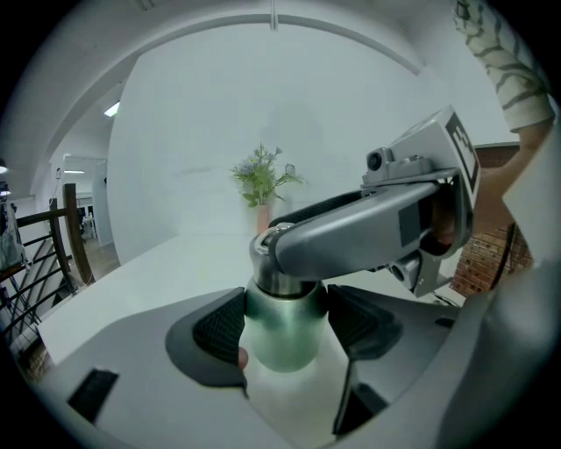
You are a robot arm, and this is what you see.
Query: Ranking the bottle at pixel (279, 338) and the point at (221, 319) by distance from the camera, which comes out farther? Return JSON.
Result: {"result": "bottle at pixel (279, 338)"}
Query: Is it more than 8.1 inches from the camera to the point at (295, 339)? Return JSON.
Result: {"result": false}
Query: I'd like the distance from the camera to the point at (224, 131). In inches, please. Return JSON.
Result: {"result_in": 18.1}
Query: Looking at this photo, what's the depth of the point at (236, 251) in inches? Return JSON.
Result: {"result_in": 15.8}
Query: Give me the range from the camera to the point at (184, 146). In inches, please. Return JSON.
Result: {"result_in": 17.8}
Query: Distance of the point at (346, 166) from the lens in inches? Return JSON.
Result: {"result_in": 21.0}
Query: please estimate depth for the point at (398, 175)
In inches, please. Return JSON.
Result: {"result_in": 3.0}
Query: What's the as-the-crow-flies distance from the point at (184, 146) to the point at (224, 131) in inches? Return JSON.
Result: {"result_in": 7.6}
